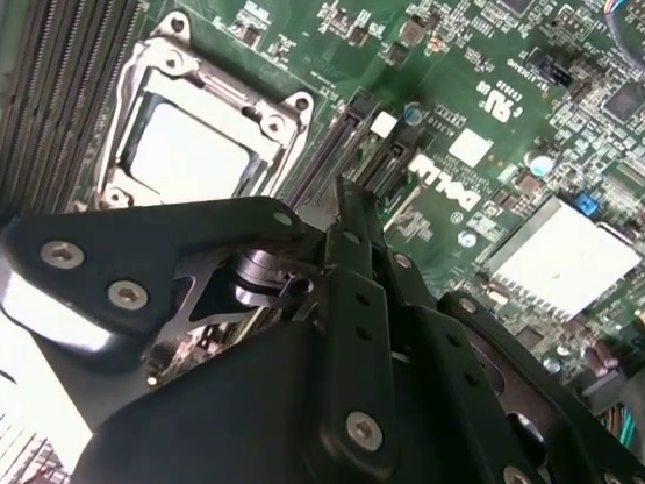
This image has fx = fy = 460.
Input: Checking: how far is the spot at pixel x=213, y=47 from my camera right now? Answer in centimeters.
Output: 17.5 centimeters
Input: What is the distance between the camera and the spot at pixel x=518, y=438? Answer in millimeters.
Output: 78 millimeters
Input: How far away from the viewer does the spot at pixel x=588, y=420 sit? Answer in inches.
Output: 3.9 inches
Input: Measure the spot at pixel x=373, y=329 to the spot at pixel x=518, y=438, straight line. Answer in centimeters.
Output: 3.0 centimeters
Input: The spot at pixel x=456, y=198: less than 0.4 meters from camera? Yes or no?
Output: yes
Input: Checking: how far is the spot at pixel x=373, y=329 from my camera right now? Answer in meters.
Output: 0.089 meters
